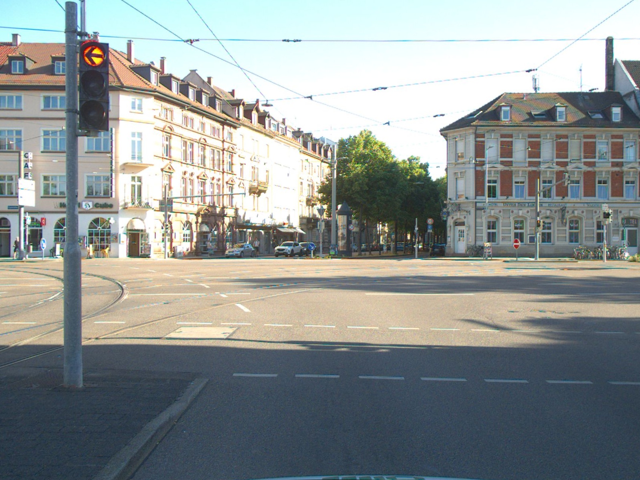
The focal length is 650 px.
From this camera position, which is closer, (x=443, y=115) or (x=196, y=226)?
(x=443, y=115)

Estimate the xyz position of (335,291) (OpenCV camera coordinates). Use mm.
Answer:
(420, 1306, 17330)

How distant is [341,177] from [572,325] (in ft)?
187

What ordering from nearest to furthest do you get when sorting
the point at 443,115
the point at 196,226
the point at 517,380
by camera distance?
the point at 517,380 < the point at 443,115 < the point at 196,226

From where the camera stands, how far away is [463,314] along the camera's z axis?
41.7ft

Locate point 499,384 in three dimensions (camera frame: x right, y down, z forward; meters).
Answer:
(1.90, 1.46, 6.80)

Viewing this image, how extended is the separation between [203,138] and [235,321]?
59.9m

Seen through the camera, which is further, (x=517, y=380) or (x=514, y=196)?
(x=514, y=196)

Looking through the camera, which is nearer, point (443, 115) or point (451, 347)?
point (451, 347)

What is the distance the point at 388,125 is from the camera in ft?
77.2

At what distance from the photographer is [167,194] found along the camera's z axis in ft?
191

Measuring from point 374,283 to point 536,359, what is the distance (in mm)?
11969

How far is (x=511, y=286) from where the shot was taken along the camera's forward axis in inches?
767

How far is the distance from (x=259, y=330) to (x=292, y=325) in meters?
0.88

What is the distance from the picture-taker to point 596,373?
24.1 ft

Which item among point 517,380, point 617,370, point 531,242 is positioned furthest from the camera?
point 531,242

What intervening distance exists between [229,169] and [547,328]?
66288mm

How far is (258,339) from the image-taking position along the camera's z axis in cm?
923

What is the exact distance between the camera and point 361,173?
223 feet

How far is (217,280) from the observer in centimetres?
2118

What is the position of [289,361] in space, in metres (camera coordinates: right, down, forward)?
(-0.37, 1.39, 7.80)

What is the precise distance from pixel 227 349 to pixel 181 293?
8.28 m

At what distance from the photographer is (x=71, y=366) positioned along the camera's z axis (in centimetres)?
734
